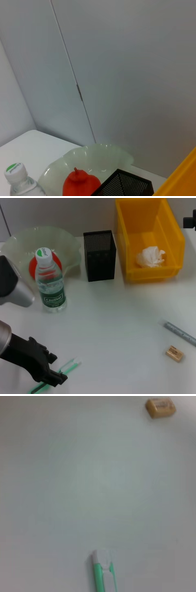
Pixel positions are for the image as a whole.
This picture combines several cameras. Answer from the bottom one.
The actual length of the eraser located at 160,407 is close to 4 cm.
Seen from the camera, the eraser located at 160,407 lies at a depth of 33 cm.
